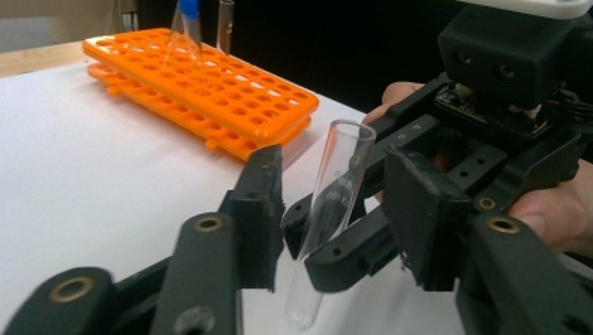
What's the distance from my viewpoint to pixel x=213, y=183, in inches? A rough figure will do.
around 12 inches
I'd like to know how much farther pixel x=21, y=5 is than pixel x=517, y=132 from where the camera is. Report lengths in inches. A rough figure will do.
around 47 inches
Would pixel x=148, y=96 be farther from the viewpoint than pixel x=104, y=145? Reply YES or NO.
YES
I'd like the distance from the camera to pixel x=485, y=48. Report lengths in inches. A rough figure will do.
around 5 inches
